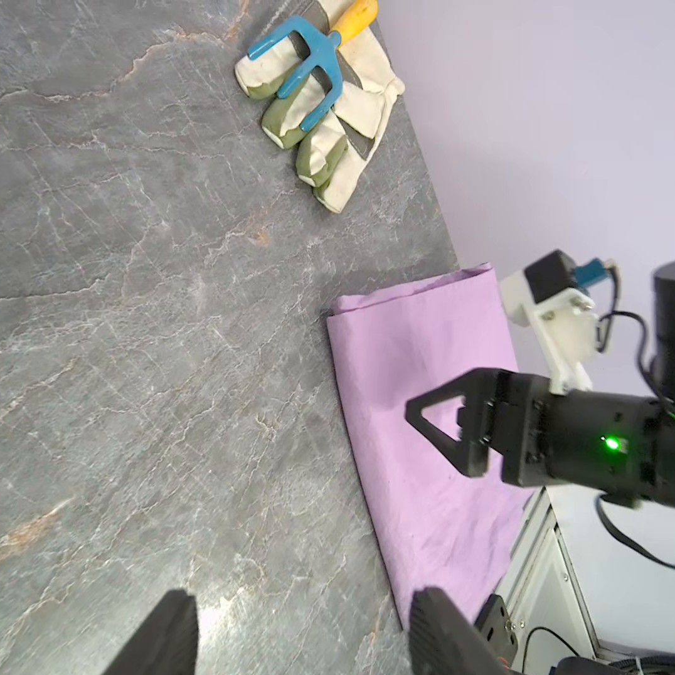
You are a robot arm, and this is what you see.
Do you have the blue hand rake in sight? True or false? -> true
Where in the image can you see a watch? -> No watch in view, so I can't say.
